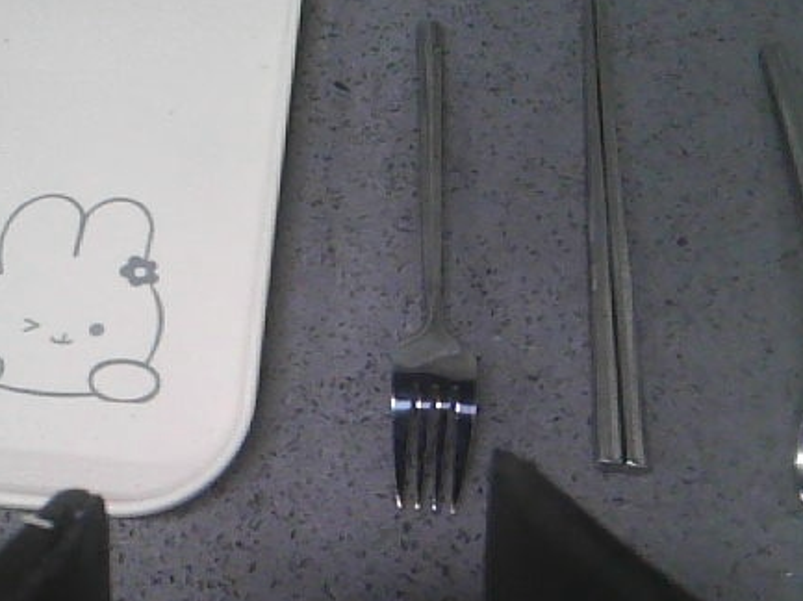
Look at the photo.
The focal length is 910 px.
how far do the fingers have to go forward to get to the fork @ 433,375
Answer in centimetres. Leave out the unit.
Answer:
14.5
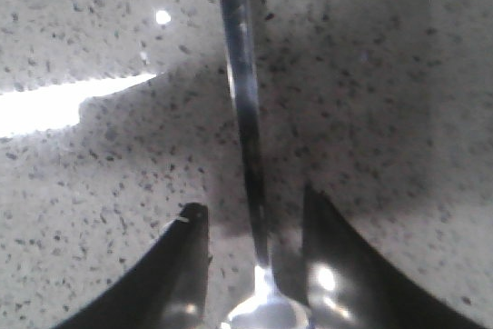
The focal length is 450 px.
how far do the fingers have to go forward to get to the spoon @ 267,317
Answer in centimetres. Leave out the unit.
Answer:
1.2
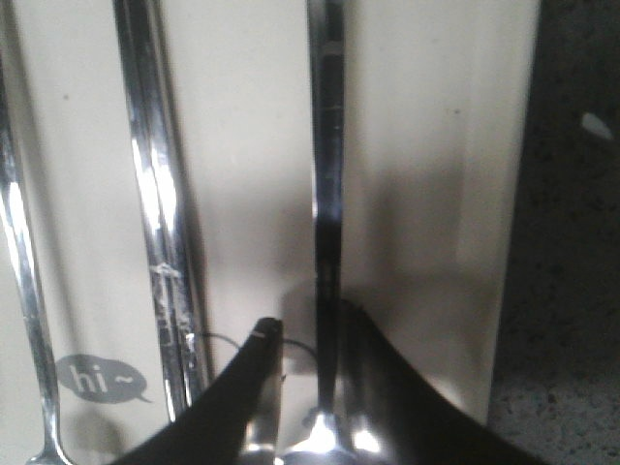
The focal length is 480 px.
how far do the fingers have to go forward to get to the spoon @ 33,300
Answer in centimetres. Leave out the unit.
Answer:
2.6
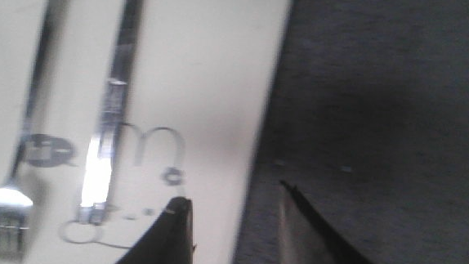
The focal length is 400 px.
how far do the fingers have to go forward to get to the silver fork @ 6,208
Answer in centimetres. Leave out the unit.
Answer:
8.2
